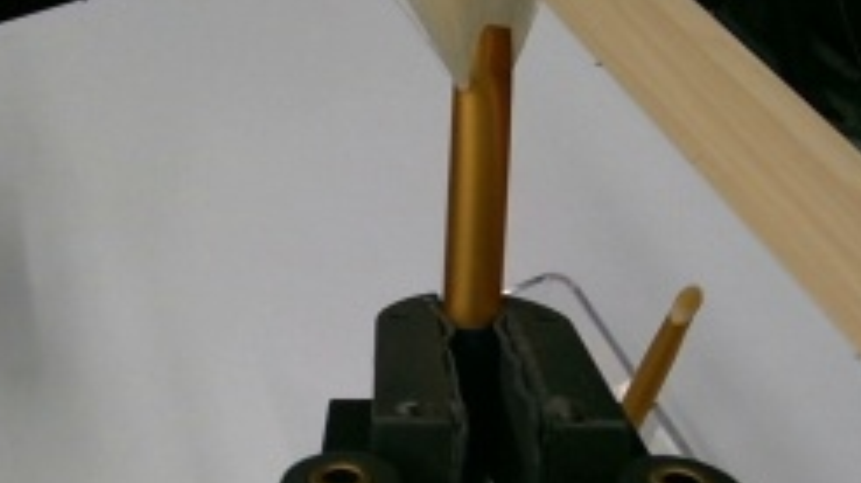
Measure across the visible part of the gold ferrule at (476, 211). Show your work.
Actual size ~ 3.6 cm
Edges: (470, 327), (486, 30)
Size in pixels = sqrt((486 - 470)**2 + (327 - 30)**2) = 297 px
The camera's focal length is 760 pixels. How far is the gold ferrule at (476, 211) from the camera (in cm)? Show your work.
Depth = focal length * actual size / size in pixels = 760 * 3.6 / 297 = 9.2 cm
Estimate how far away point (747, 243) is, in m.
0.345
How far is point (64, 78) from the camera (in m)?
0.432
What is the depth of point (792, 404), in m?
0.301
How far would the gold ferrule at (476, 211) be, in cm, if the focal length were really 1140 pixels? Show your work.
Depth = focal length * actual size / size in pixels = 1140 * 3.6 / 297 = 13.8 cm
